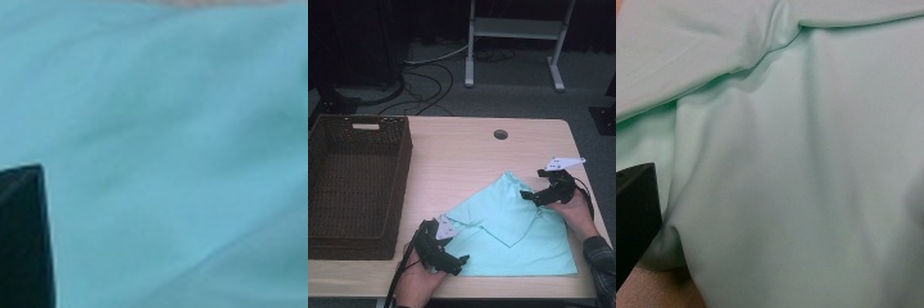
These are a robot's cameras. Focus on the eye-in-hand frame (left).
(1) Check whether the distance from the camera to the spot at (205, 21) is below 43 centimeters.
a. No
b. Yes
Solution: b
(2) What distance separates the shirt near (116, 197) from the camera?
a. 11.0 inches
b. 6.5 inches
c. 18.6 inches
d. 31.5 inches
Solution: b
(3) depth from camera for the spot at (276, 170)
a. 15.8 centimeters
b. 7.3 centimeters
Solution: a
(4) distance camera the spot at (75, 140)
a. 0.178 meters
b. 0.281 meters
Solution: a
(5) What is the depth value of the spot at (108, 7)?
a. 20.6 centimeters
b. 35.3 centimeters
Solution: a
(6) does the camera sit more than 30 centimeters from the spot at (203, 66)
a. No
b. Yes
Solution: a
